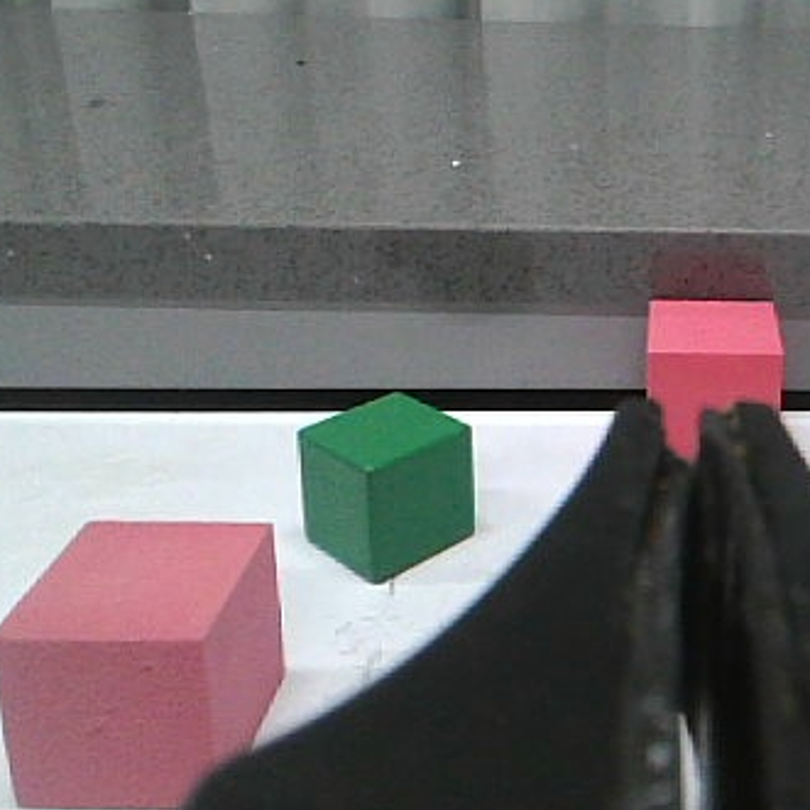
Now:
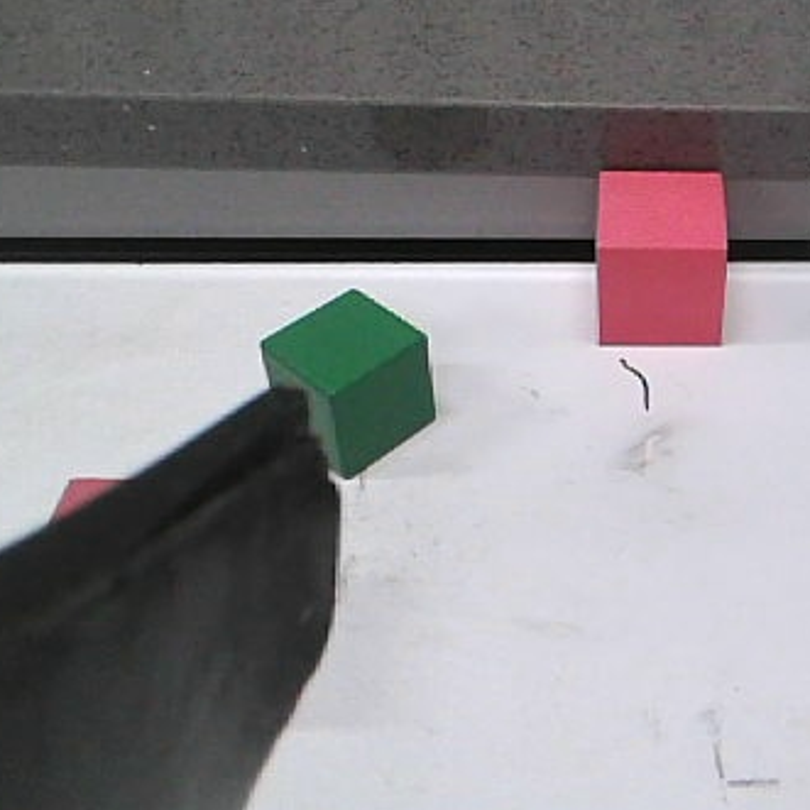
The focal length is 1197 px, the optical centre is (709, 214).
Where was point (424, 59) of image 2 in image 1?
[479, 201]
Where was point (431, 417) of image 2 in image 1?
[469, 531]
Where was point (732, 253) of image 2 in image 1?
[786, 393]
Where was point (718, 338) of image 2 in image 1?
hidden
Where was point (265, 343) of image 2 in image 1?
[303, 433]
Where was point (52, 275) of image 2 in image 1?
[85, 419]
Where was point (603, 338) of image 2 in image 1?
hidden
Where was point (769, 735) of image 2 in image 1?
out of view
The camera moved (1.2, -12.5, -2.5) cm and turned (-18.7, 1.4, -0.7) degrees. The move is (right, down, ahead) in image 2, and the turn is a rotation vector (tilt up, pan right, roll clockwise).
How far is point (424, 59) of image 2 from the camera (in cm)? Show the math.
In image 1: (479, 201)
Lens distortion: small
Corrected for the turn = (479, 201) rotated by (18.7, -1.4, 0.7) degrees = (436, -210)
Parallax in y = -210 - 59 = -269 px
Pixels from centre = -210 - 214 = -424 px
Depth = (focal length × move down - pixels from centre × move ahead) / parallax = (1197 × (-12.5) - (-424) × (-2.5)) / (-269) = (-14962.5 - 1060) / (-269) = -16022.5 / (-269) = 59.6 cm
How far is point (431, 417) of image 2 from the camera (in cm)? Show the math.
In image 1: (469, 531)
Lens distortion: small
Corrected for the turn = (469, 531) rotated by (18.7, -1.4, 0.7) degrees = (445, 131)
Parallax in y = 131 - 417 = -286 px
Pixels from centre = 131 - 214 = -83 px
Depth = (focal length × move down - pixels from centre × move ahead) / parallax = (1197 × (-12.5) - (-83) × (-2.5)) / (-286) = (-14962.5 - 207.5) / (-286) = -15170 / (-286) = 53.0 cm
